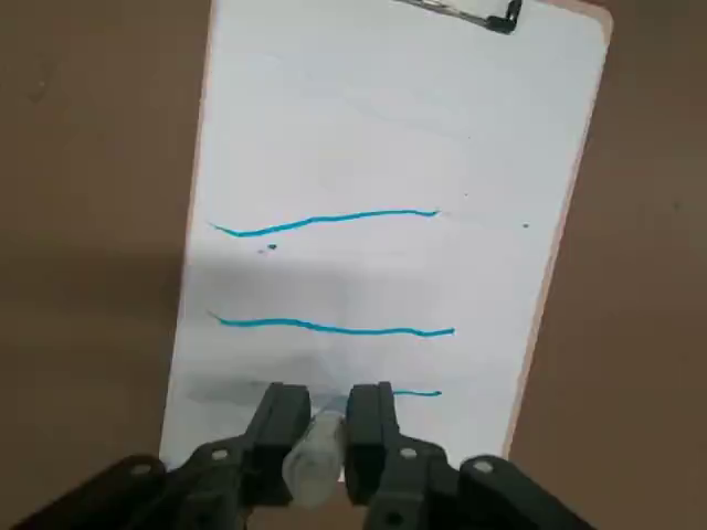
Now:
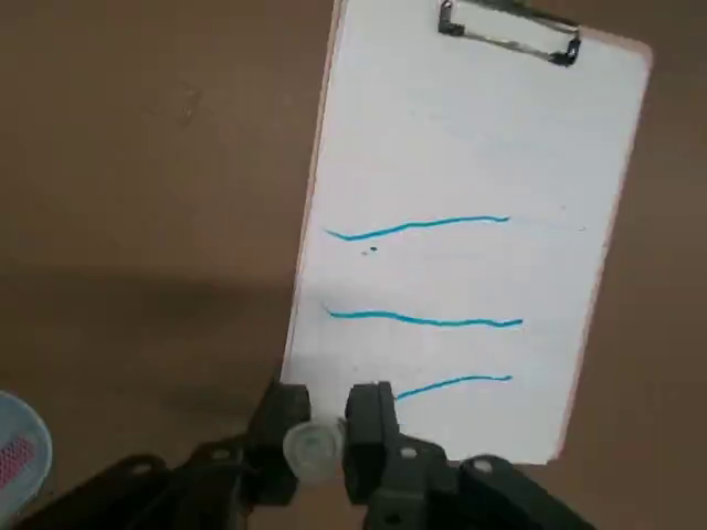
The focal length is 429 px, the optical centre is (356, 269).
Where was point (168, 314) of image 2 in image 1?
[30, 319]
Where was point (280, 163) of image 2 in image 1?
[155, 147]
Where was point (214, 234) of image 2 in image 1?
[80, 229]
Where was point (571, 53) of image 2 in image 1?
[511, 18]
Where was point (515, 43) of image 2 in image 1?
[443, 6]
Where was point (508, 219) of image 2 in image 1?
[438, 213]
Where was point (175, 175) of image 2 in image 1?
[27, 159]
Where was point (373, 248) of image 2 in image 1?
[272, 246]
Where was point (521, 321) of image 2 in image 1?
[453, 331]
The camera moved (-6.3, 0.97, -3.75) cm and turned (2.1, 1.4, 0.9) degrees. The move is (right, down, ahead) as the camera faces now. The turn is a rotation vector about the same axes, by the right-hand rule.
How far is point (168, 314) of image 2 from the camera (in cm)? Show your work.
Match in image 1: (30, 319)
Lens distortion: small
With the camera's turn undone = (30, 319) rotated by (-2.1, -1.4, -0.9) degrees = (12, 341)
Parallax in x = 12 - 168 = -156 px
Pixels from centre = 12 - 356 = -344 px
Depth = (focal length · move right - pixels from centre · move ahead) / parallax = (429 · (-6.3) - (-344) · (-3.75)) / (-156) = (-2702.7 - 1290) / (-156) = -3992.7 / (-156) = 25.6 cm
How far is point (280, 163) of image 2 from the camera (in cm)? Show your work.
Match in image 1: (155, 147)
Lens distortion: small
With the camera's turn undone = (155, 147) rotated by (-2.1, -1.4, -0.9) degrees = (142, 166)
Parallax in x = 142 - 280 = -138 px
Pixels from centre = 142 - 356 = -214 px
Depth = (focal length · move right - pixels from centre · move ahead) / parallax = (429 · (-6.3) - (-214) · (-3.75)) / (-138) = (-2702.7 - 802.5) / (-138) = -3505.2 / (-138) = 25.4 cm
